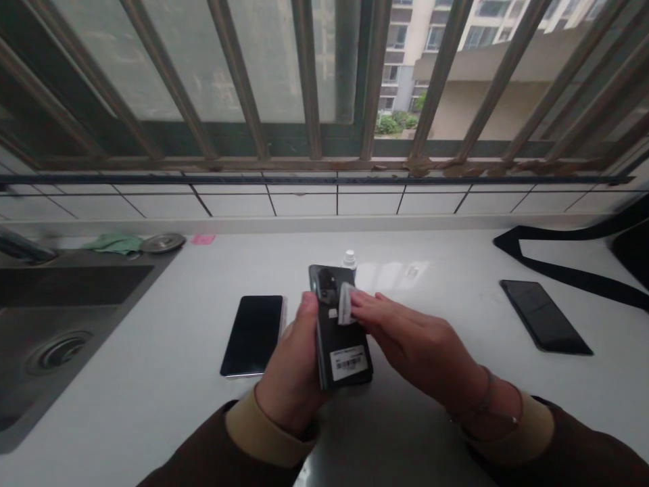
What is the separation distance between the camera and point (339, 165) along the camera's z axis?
43.0 centimetres

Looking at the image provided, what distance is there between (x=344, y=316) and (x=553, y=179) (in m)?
0.601

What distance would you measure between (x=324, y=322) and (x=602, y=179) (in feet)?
2.379

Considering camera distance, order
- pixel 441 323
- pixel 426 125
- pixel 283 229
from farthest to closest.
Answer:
pixel 283 229 → pixel 426 125 → pixel 441 323

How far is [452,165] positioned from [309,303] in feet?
1.484

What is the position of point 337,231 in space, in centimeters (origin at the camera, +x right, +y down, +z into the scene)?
(3.5, -3.9, 53.5)

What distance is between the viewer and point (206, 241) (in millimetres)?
551

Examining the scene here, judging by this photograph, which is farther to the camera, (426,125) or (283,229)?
(283,229)

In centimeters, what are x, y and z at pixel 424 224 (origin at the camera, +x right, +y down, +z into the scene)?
(25.4, -6.2, 52.6)

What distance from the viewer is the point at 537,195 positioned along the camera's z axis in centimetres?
51.3

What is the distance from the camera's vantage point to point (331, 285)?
260mm

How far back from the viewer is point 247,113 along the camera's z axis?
373 millimetres

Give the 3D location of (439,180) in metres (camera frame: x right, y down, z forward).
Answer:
(0.250, -0.180, 0.447)

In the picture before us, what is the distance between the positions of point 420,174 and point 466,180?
0.358 feet

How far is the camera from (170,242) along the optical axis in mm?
546

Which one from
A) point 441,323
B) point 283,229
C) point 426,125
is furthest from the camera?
point 283,229

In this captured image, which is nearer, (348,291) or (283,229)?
(348,291)

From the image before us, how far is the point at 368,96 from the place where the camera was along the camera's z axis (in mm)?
349

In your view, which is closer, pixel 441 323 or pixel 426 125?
pixel 441 323

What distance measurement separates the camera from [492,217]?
0.520 meters

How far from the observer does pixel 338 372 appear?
207 mm

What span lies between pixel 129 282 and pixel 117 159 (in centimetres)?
31.0

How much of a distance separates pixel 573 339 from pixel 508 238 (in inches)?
12.10
